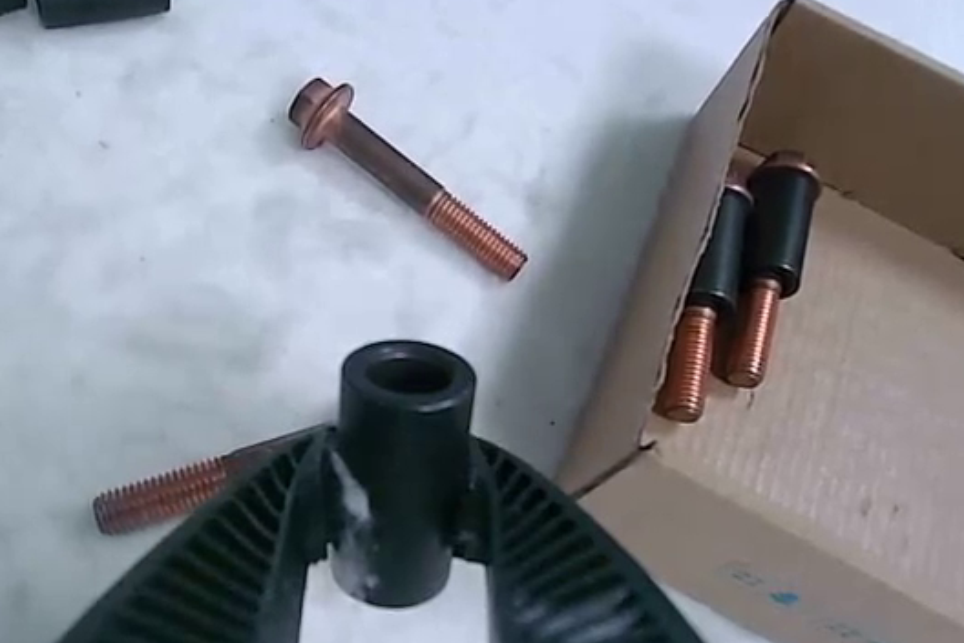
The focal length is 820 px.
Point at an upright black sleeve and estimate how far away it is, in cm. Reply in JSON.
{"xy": [398, 528], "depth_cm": 12.2}
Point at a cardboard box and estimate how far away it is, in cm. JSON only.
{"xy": [647, 320], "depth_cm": 19.4}
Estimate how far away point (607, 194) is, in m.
0.243
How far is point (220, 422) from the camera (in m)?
0.189
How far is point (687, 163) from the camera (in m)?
0.240
